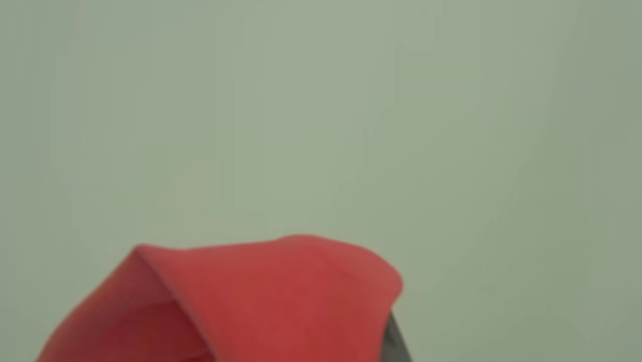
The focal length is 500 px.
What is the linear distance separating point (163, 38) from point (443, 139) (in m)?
0.304

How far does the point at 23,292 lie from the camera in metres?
0.485

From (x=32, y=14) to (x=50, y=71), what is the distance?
1.88 inches

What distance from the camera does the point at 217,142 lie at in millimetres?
492

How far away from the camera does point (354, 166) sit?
1.733 ft

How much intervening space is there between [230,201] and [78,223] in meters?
0.147

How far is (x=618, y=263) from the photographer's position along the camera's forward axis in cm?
65.9

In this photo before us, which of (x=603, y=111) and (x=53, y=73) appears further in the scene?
(x=603, y=111)

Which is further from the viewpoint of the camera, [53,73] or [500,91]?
[500,91]

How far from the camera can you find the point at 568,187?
60.4 cm

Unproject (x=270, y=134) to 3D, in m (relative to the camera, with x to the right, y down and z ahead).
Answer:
(-0.051, -0.046, 0.500)

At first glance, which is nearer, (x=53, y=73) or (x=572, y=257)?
(x=53, y=73)

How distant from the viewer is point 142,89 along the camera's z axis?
0.459 m

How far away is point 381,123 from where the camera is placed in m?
0.523

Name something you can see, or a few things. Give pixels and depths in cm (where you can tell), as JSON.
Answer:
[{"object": "plain pale wall", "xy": [330, 23], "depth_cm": 48.2}, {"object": "hanging garment", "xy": [270, 308]}]

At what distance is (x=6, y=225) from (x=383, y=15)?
410 mm

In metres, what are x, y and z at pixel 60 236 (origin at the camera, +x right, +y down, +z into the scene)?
(-0.253, 0.054, 0.483)

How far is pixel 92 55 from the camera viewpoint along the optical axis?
0.439m
